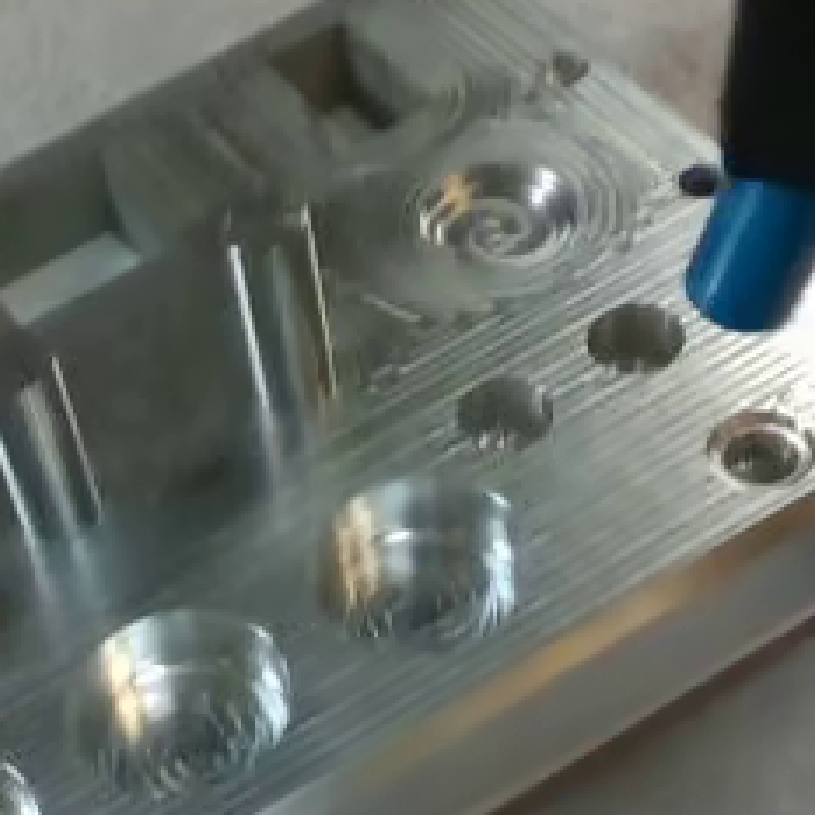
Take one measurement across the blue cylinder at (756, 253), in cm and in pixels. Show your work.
True size: about 1.6 cm
Opposite edges: (706, 232), (809, 275)
Size in pixels = sqrt((809 - 706)^2 + (275 - 232)^2) = 112 px
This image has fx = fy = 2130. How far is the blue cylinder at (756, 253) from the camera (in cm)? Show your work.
Depth = focal length * true size / size in pixels = 2130 * 1.6 / 112 = 30.4 cm
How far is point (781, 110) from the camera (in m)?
0.268
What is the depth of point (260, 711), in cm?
38.2
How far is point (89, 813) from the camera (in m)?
0.375
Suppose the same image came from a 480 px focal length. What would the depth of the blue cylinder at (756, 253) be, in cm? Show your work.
Depth = focal length * true size / size in pixels = 480 * 1.6 / 112 = 6.9 cm
